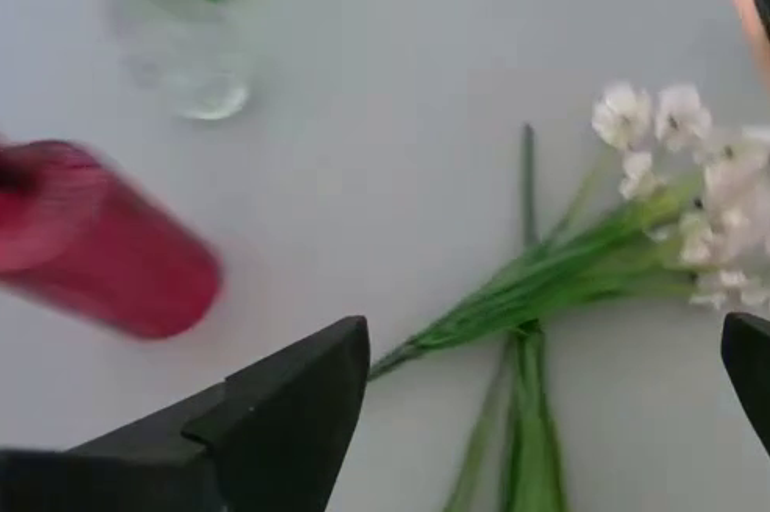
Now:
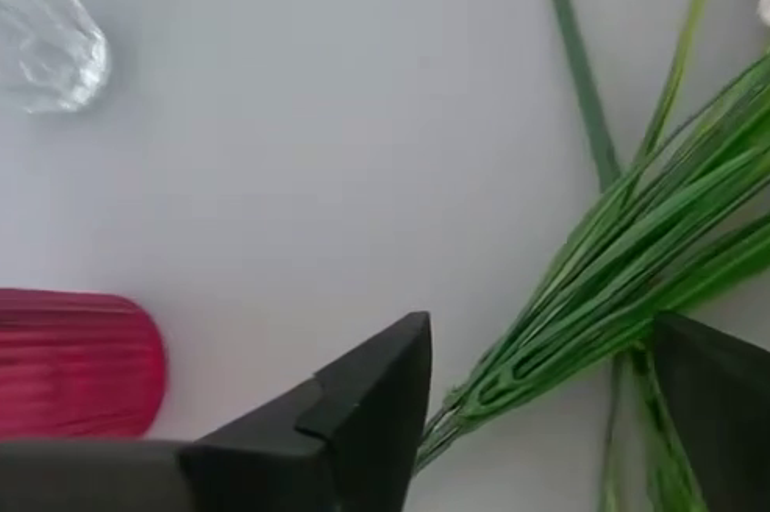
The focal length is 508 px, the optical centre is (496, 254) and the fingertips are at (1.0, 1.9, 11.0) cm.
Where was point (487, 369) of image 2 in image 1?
[439, 324]
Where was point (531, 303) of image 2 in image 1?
[466, 297]
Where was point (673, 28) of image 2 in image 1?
[579, 183]
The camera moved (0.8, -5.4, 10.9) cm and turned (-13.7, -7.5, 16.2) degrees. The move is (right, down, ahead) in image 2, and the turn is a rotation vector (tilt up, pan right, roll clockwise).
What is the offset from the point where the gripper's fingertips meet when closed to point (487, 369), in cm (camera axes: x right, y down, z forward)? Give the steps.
Match in image 1: (439, 324)
Lens distortion: small
With the camera's turn undone = (439, 324) rotated by (13.7, 7.5, -16.2) degrees = (510, 207)
Parallax in y = 207 - 369 = -162 px
Pixels from centre = 207 - 254 = -47 px
Depth = (focal length * move down - pixels from centre * move ahead) / parallax = (508 * (-5.4) - (-47) * 10.9) / (-162) = (-2743.2 - (-512.3)) / (-162) = -2230.9 / (-162) = 13.8 cm
Right of the camera = (x - centre x) * depth / focal length = (487 - 496) * 13.8 / 508 = -0.2 cm
Down from the camera = (y - centre y) * depth / focal length = (369 - 254) * 13.8 / 508 = 3.1 cm
From the fingertips = (right, down, depth) - fingertips = (-0.2, 3.1, 13.8) - (1.0, 1.9, 11.0) = (-1.2, 1.2, 2.8) cm
Between the fingers? no
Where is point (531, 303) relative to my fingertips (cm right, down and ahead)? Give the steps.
Match in image 1: (466, 297)
Lens distortion: small
With the camera's turn undone = (466, 297) rotated by (13.7, 7.5, -16.2) degrees = (528, 174)
Parallax in y = 174 - 303 = -129 px
Pixels from centre = 174 - 254 = -80 px
Depth = (focal length * move down - pixels from centre * move ahead) / parallax = (508 * (-5.4) - (-80) * 10.9) / (-129) = (-2743.2 - (-872)) / (-129) = -1871.2 / (-129) = 14.5 cm
Right of the camera = (x - centre x) * depth / focal length = (531 - 496) * 14.5 / 508 = 1.0 cm
Down from the camera = (y - centre y) * depth / focal length = (303 - 254) * 14.5 / 508 = 1.4 cm
From the fingertips = (right, down, depth) - fingertips = (1.0, 1.4, 14.5) - (1.0, 1.9, 11.0) = (0.0, -0.5, 3.5) cm
Between the fingers? no
